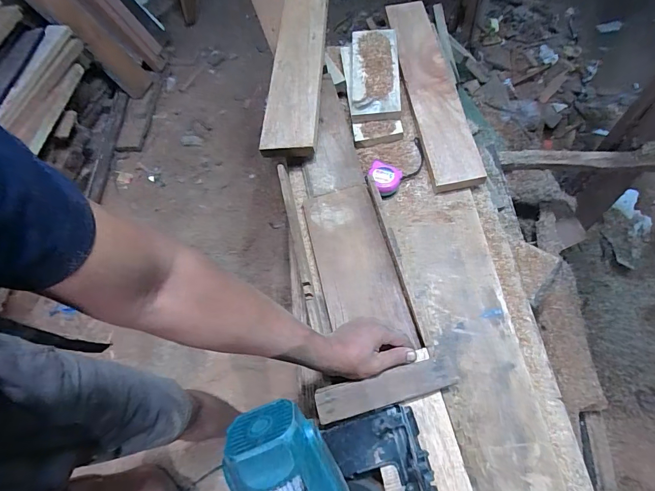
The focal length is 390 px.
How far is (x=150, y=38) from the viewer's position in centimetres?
196.7

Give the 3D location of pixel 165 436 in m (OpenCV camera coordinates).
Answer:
(-0.287, 0.344, 0.735)

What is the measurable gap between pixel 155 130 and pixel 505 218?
1.574 m

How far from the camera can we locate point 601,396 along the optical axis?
996 millimetres

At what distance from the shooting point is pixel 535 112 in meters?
1.630

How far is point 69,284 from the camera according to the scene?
0.310 m

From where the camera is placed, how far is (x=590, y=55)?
76.14 inches

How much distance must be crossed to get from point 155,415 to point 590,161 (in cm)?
113.3

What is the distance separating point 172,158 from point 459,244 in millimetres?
1454

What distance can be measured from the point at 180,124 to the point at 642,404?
7.131 feet

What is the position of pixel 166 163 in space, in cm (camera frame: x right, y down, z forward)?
(-69.2, -35.7, 177.7)

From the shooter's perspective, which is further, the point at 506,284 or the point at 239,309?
the point at 506,284

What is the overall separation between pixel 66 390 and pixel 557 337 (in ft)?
3.564

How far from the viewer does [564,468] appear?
0.539 m

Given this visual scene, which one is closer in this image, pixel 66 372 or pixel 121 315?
pixel 121 315

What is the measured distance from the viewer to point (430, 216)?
2.502 feet

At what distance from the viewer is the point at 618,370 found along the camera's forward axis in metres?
1.335

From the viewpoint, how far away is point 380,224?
70.4cm

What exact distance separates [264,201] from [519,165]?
0.983 meters

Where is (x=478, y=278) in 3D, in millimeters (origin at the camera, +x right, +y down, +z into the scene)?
(277, 61, 685)

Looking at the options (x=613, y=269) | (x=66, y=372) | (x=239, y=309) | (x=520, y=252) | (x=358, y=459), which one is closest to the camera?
(x=239, y=309)

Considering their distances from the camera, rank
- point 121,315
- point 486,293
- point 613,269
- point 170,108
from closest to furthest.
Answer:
point 121,315, point 486,293, point 613,269, point 170,108
